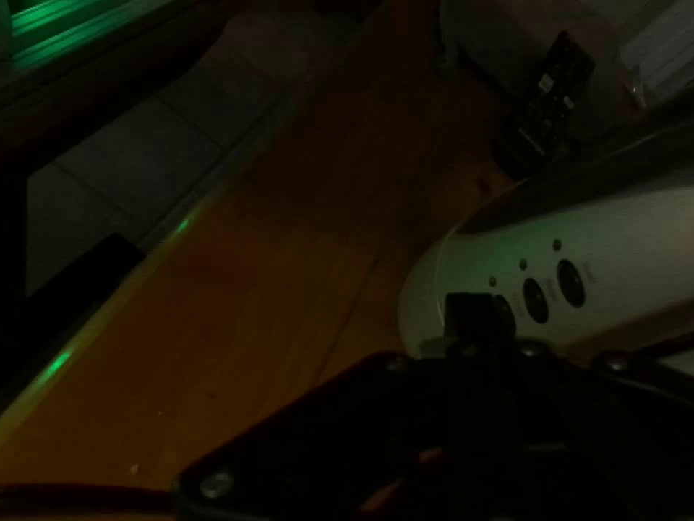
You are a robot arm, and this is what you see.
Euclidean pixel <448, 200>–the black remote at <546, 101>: 13.4 centimetres
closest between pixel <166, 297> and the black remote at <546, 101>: Pixel <166, 297>
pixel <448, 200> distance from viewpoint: 32.7 centimetres
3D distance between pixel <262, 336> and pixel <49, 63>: 24.9 centimetres
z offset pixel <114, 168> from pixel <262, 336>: 85.6 centimetres
